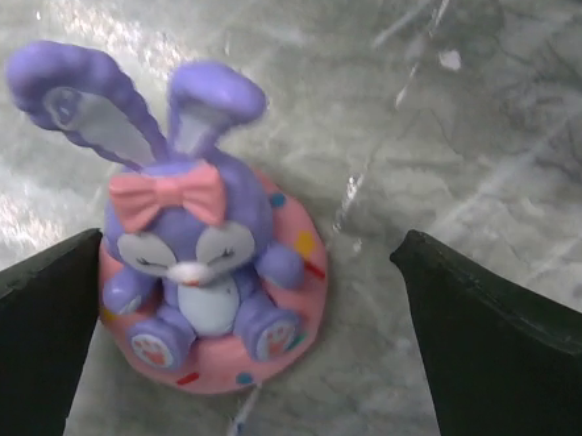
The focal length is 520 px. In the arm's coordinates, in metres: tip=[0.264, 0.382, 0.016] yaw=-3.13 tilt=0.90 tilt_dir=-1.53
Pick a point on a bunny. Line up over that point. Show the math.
Bunny: at (190, 215)
Going straight down, the gripper lands at: (253, 244)
Offset right in the picture: about -0.009 m
Offset up in the picture: about 0.010 m
Picture right, in the arm's axes = (cos(yaw), sin(yaw)) = (cos(-3.13), sin(-3.13)) = (-1.000, -0.012)
Picture up, in the arm's axes = (-sin(yaw), cos(yaw)) = (0.012, -1.000)
Move = offset right * picture right + offset up * picture up = -0.009 * (-1.000, -0.012) + 0.010 * (0.012, -1.000) = (0.009, -0.010) m
New position = tip + move = (0.264, 0.382) + (0.009, -0.010) = (0.273, 0.372) m
Distance to move = sqrt(0.009^2 + (-0.010)^2) = 0.013 m
Lined up before the move (within 0.02 m)? 0.013 < 0.02, so yes
